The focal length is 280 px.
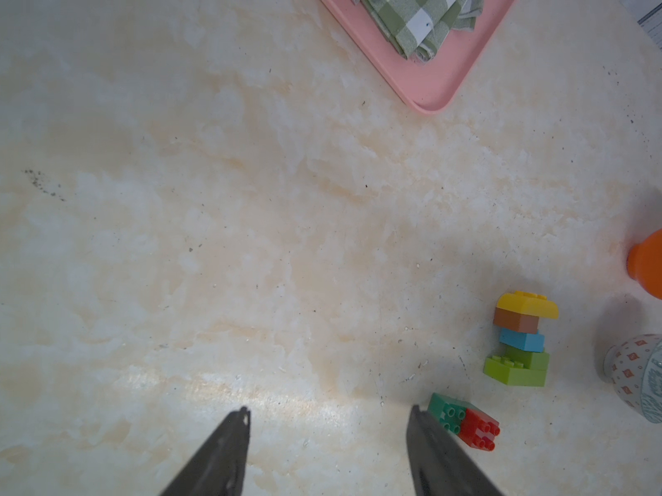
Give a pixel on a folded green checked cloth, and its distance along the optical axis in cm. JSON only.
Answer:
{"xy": [418, 25], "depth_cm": 26.0}

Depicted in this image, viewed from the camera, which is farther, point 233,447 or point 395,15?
point 395,15

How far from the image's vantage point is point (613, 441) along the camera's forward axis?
17.40 inches

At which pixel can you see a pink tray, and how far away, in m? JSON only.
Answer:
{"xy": [430, 86], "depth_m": 0.283}

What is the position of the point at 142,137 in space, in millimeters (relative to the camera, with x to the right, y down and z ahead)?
(-138, -75, 203)

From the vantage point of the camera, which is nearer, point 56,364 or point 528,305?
point 56,364

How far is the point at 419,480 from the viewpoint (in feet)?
0.260

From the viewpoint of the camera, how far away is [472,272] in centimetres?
31.8

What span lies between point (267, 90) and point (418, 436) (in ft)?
0.796

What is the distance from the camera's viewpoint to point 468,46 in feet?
0.969

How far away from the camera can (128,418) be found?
0.206m

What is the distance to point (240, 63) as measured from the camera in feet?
0.734

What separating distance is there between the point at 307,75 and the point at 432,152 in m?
0.140

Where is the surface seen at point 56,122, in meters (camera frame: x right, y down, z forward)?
(-0.185, -0.079, 0.185)

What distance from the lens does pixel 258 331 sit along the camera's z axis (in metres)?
0.239

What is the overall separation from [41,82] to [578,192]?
0.544 metres

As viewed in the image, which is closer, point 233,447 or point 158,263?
point 233,447

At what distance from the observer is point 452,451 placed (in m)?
0.071

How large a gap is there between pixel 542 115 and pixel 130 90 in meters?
0.418
